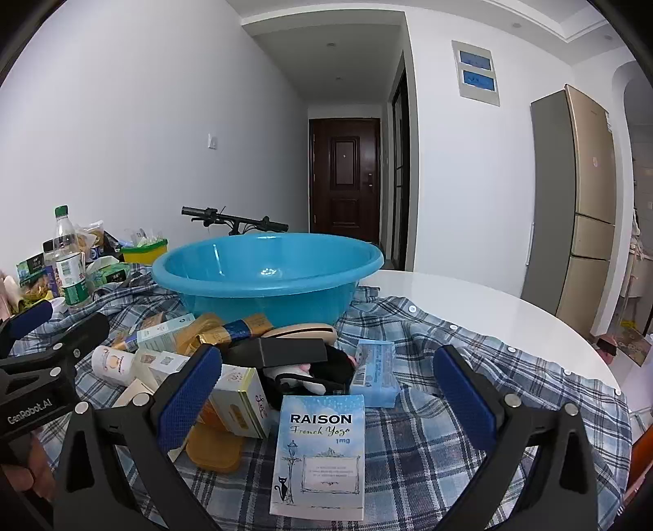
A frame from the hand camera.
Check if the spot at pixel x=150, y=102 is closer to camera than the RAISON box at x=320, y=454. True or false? false
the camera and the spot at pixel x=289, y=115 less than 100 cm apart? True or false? false
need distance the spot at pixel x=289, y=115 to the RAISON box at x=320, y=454 339.9 cm
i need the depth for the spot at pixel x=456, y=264 157.0 cm
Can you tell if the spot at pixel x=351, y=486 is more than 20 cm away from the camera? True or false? false
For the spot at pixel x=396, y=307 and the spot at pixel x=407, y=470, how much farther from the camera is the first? 26.1 cm
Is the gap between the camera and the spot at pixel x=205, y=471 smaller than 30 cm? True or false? true
